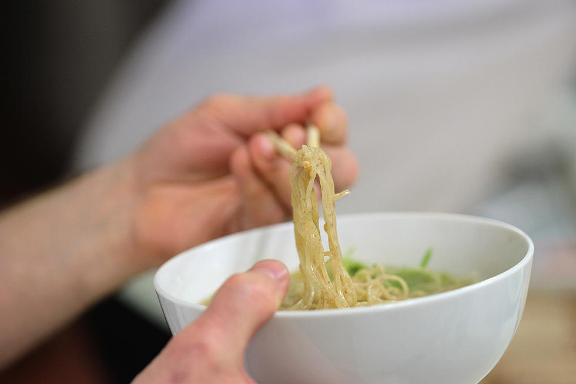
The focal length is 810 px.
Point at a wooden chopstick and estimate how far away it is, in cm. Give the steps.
Position in the image: (281, 145)
Opposite edges: (266, 130), (295, 158)
Span in the image = √((295 − 266)² + (158 − 130)²) = 40 px
Actual span ≈ 2.0 cm
Distance = focal length × actual span ÷ span in the image = 810 × 2.0 ÷ 40 = 40.5 cm
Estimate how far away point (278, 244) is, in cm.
36.7
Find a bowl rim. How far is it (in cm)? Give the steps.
Position in the image: (371, 308)
Opposite edges: (153, 281), (532, 252)
Span in the image = √((532 − 153)² + (281 − 252)²) = 380 px
Actual span ≈ 13.0 cm
Distance = focal length × actual span ÷ span in the image = 810 × 13.0 ÷ 380 = 27.7 cm
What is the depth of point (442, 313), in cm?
26.3
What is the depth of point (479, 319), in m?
0.270
